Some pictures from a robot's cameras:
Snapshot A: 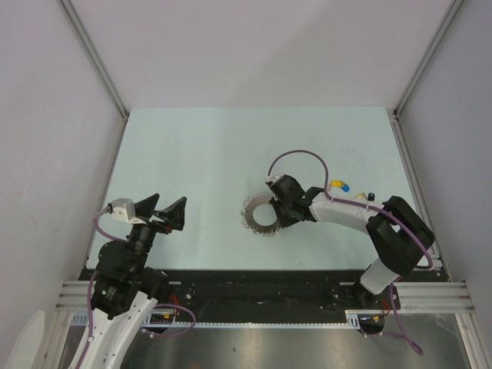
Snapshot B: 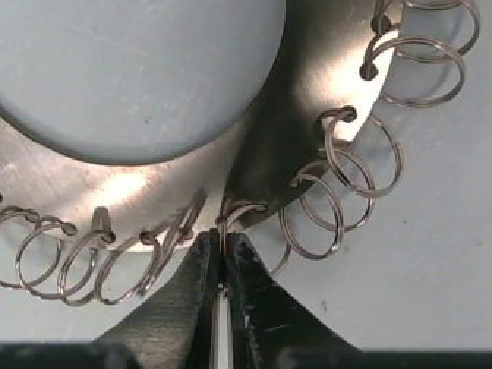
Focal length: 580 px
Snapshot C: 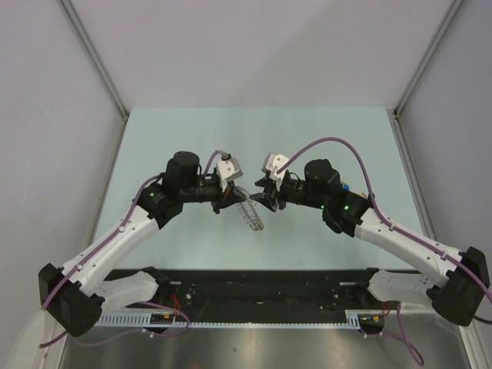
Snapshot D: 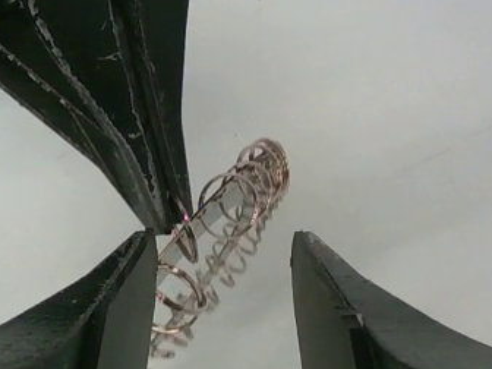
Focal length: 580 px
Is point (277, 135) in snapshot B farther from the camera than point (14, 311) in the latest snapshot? Nope
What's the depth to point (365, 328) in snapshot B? Around 0.177 m
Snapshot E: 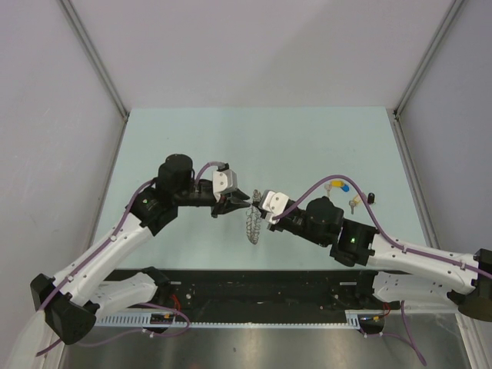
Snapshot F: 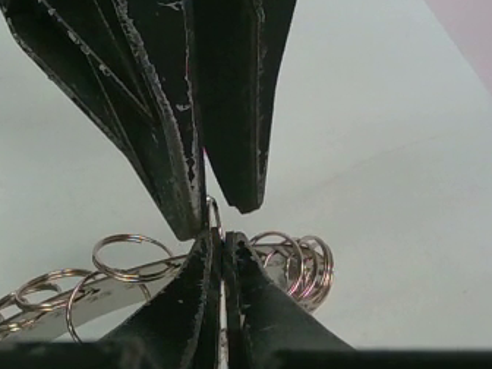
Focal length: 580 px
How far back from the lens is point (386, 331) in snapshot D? Around 0.084 m
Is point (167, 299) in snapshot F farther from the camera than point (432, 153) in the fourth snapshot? Nope
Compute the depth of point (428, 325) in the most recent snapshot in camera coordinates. Around 0.512 m
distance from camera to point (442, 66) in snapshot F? Around 0.715 m
